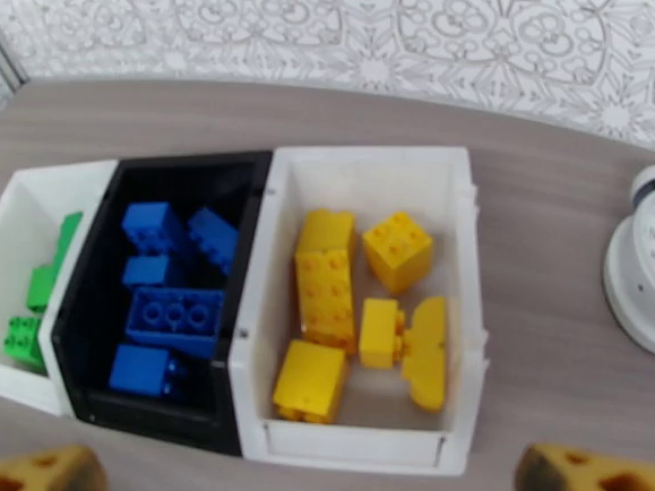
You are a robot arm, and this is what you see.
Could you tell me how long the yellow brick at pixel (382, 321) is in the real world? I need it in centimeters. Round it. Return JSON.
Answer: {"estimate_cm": 4}
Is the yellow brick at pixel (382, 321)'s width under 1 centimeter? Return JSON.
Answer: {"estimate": false}
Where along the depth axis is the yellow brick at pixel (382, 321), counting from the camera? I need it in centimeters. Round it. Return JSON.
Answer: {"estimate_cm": 27}
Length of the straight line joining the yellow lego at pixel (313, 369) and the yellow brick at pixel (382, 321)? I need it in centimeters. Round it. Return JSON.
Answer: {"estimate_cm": 5}
